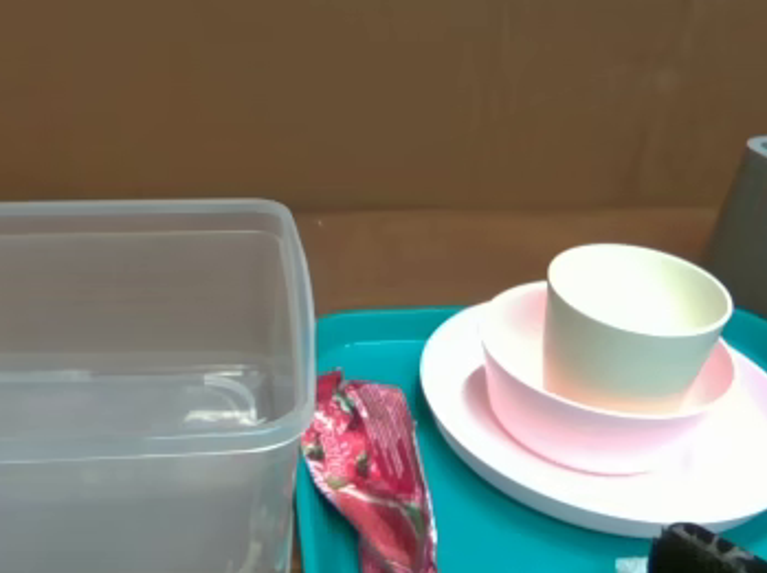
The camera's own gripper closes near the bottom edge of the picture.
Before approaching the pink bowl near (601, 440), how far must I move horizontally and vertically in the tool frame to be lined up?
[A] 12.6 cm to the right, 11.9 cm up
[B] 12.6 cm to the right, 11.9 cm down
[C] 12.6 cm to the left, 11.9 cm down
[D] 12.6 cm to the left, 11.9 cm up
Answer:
[B]
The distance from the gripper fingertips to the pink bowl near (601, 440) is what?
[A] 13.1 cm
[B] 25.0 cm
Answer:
[B]
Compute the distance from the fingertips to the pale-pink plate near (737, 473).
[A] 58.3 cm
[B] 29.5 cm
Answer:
[B]
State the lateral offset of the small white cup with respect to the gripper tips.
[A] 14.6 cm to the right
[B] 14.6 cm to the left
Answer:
[A]
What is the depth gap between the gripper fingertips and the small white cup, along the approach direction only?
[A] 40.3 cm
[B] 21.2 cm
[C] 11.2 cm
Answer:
[B]
